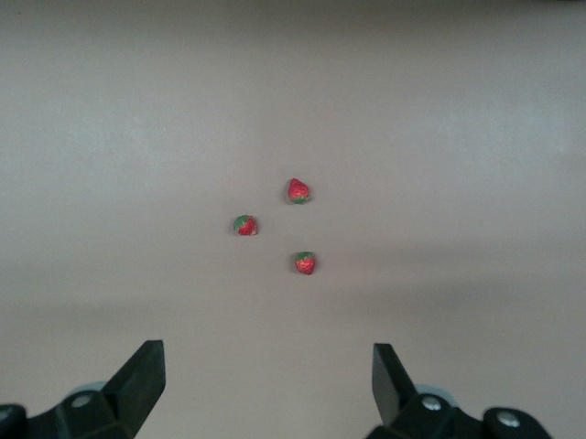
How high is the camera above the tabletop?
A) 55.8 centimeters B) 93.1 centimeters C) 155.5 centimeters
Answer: A) 55.8 centimeters
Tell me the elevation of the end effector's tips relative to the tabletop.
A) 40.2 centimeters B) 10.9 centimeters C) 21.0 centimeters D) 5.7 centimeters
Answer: A) 40.2 centimeters
